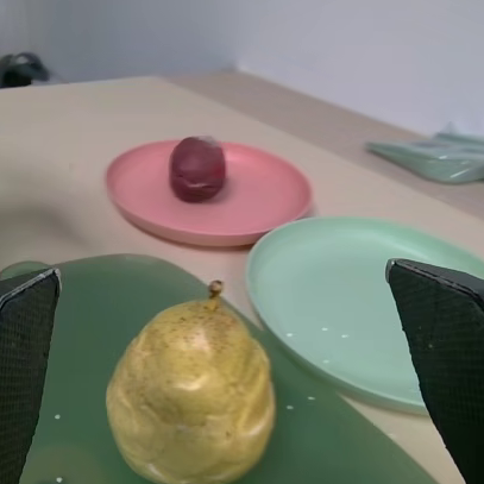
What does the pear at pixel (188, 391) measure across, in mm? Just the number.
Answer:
73
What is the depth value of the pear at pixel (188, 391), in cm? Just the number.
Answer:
17.8
